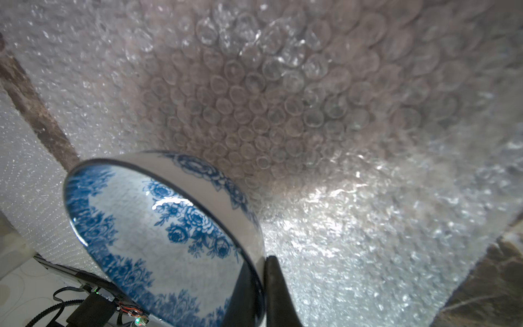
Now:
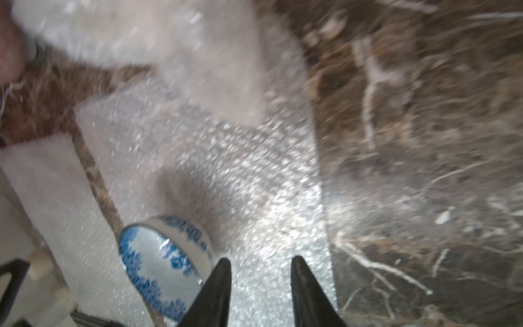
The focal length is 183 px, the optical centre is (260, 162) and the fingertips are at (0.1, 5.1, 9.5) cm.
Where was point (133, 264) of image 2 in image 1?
[101, 235]
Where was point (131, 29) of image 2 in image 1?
out of view
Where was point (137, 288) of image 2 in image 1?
[113, 270]
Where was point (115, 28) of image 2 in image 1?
out of view
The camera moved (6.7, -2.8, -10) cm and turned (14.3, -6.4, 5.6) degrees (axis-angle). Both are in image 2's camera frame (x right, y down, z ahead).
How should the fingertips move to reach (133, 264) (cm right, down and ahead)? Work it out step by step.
In image 1: (101, 235)
Lens distortion: small, but non-square pixels can throw off triangulation
Estimated depth ≈ 21.0 cm
Right of the camera ≈ -14.6 cm
Down from the camera ≈ 10.9 cm
Offset = (right, down, depth) - fingertips = (-14.6, 10.9, 21.0) - (0.1, 5.1, 9.5) = (-14.7, 5.8, 11.5) cm
Is that point where the fingertips would close? no
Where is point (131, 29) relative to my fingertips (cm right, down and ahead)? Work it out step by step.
In image 1: out of view, so can't triangulate
Estimated depth ≈ 9.2 cm
Right of the camera ≈ -6.5 cm
Down from the camera ≈ -6.3 cm
Offset = (right, down, depth) - fingertips = (-6.5, -6.3, 9.2) - (0.1, 5.1, 9.5) = (-6.6, -11.4, -0.3) cm
Is that point where the fingertips would close? no
